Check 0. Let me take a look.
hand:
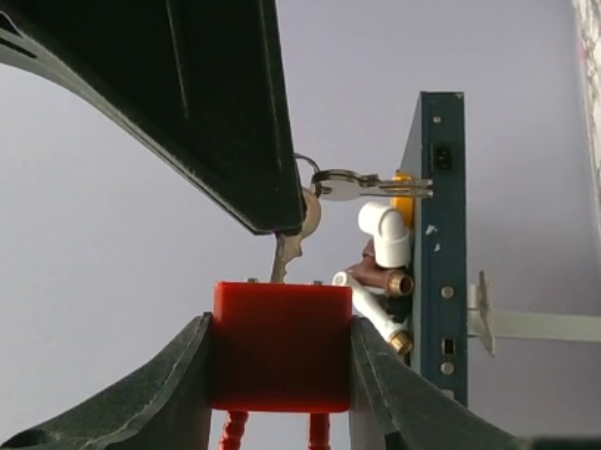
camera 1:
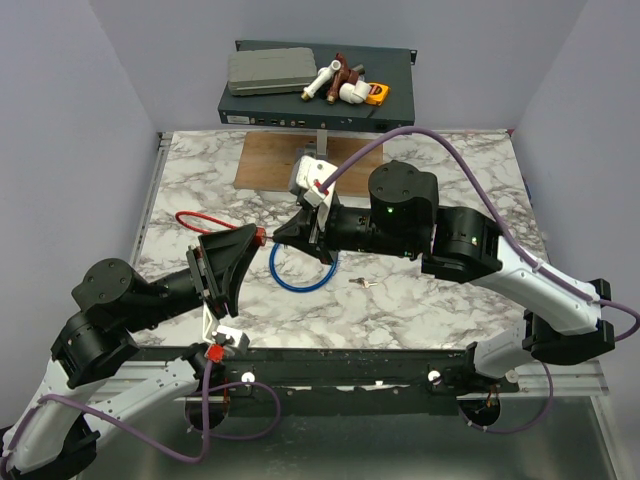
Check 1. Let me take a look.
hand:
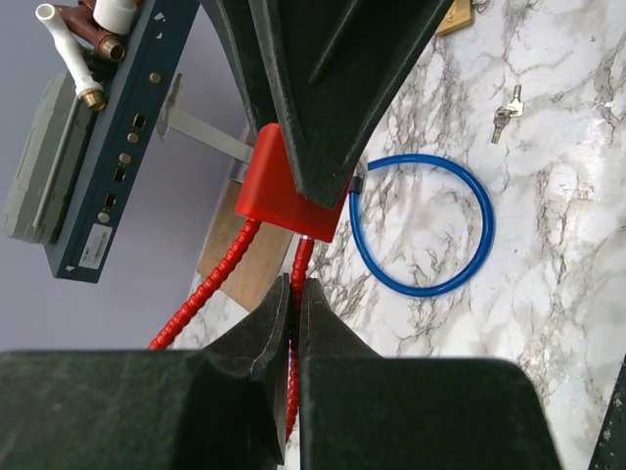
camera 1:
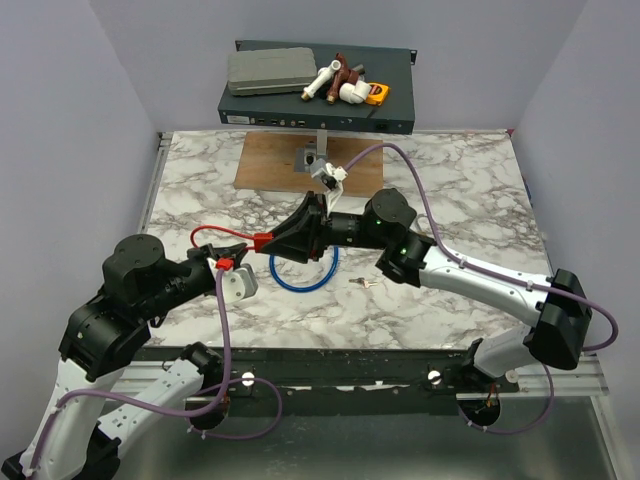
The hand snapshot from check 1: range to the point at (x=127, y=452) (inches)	1.1
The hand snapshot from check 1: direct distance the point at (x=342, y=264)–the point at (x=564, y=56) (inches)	14.7
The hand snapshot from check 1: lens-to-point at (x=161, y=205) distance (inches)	29.4
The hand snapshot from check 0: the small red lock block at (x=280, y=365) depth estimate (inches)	5.2
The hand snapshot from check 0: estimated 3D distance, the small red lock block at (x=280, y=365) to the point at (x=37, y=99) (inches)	35.1
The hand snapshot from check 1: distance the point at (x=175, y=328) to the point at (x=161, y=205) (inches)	26.9
